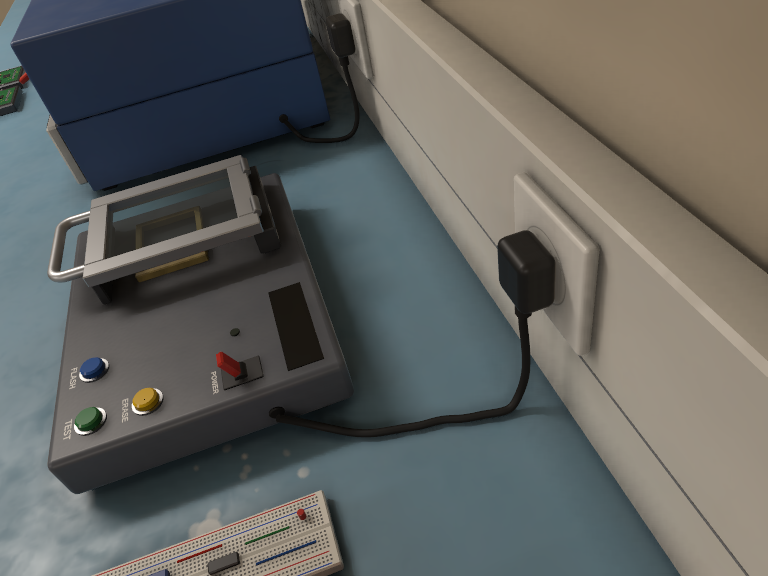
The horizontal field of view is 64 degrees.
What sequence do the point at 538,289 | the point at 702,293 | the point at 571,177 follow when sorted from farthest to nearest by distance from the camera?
the point at 538,289, the point at 571,177, the point at 702,293

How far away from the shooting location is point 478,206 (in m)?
0.488

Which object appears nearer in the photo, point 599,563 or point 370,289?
point 599,563

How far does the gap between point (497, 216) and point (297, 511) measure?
0.250 meters

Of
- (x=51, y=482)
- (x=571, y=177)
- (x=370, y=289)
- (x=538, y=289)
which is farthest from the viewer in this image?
(x=370, y=289)

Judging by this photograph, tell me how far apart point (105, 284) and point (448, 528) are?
36.0 cm

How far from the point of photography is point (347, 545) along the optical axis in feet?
1.302

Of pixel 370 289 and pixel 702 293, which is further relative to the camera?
pixel 370 289

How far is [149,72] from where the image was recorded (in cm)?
71.5

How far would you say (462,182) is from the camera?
1.668ft

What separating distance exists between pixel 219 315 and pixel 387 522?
21.7 cm

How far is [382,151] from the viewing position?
2.475 feet

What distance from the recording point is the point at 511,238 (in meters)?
0.361

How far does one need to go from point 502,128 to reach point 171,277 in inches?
12.95

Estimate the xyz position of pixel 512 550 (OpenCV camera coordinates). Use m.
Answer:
(0.079, 0.162, 0.377)

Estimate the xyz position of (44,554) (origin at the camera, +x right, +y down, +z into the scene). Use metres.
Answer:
(-0.238, 0.187, 0.428)

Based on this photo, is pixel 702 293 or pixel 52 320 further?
pixel 52 320

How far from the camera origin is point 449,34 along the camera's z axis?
19.65 inches

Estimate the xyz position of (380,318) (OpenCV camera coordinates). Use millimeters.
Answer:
(-3, 27, 543)

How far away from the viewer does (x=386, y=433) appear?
0.449 m

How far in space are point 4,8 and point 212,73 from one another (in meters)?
3.449

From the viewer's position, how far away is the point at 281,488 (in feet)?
1.428

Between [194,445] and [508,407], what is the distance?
232 millimetres
